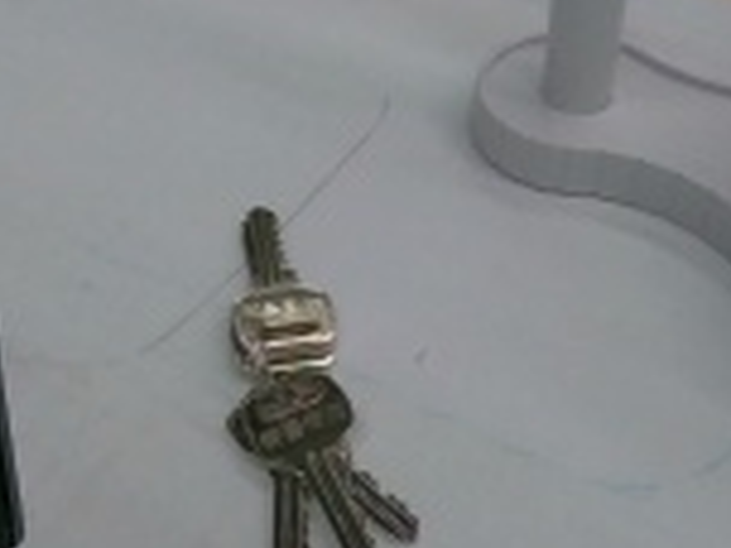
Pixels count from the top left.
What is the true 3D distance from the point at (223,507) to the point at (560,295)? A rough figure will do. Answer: 10 centimetres
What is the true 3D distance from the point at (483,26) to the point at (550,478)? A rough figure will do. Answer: 18 centimetres
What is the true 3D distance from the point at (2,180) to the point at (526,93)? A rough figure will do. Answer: 15 centimetres
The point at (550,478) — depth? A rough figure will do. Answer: 23 centimetres
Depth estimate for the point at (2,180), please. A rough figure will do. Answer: 30 centimetres
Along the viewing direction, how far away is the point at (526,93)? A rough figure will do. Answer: 30 centimetres
